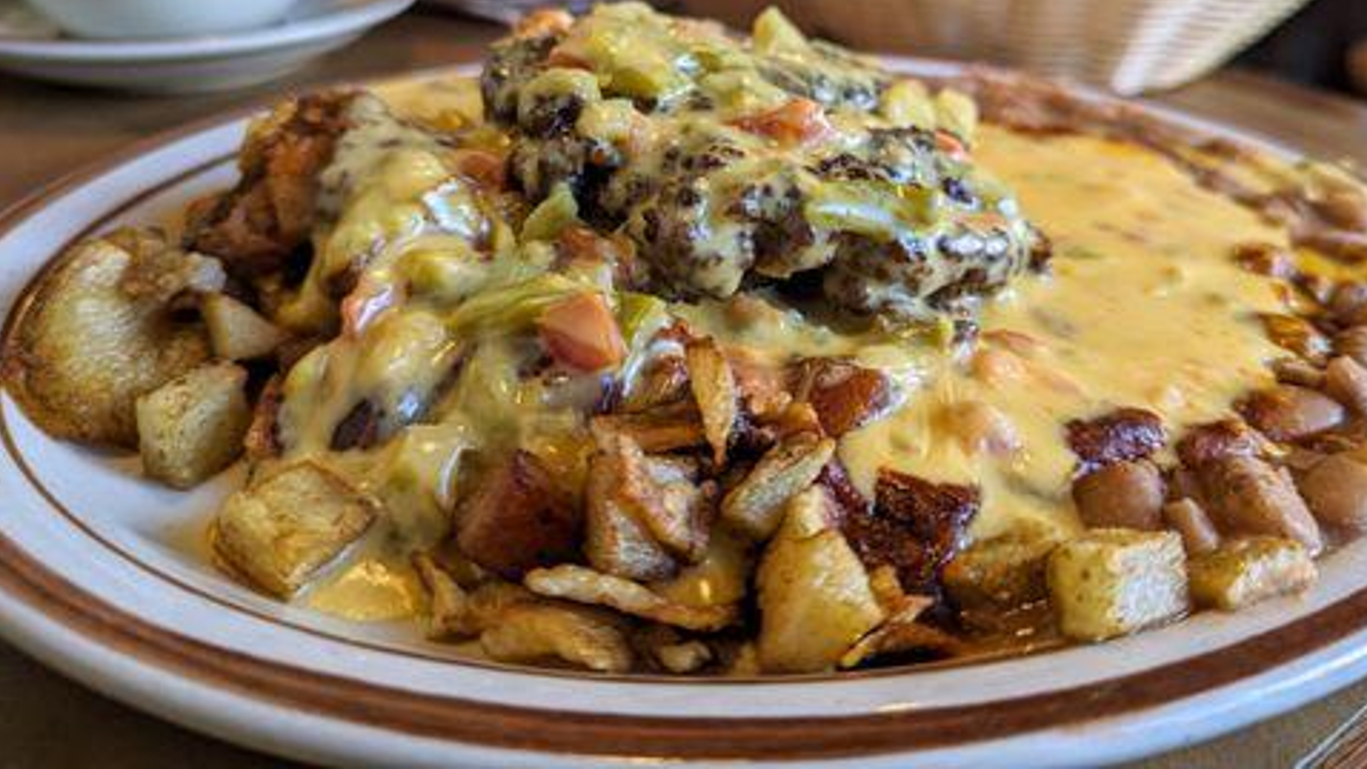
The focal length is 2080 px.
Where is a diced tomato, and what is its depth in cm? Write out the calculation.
Location: (790, 121)
Opposite edges: (736, 124), (830, 124)
Size in the image = 830 - 736 = 94 px
Actual size ≈ 1.8 cm
Distance = focal length × actual size / size in the image = 2080 × 1.8 / 94 = 39.8 cm
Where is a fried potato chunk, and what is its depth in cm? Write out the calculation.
Location: (95, 344)
Opposite edges: (55, 435), (144, 235)
Size in the image = √((144 - 55)² + (435 - 235)²) = 219 px
Actual size ≈ 4.1 cm
Distance = focal length × actual size / size in the image = 2080 × 4.1 / 219 = 38.9 cm
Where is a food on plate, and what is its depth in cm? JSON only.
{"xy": [756, 358], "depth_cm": 38.3}
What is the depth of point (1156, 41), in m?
0.600
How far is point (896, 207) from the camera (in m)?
0.394
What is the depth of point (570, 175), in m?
0.403
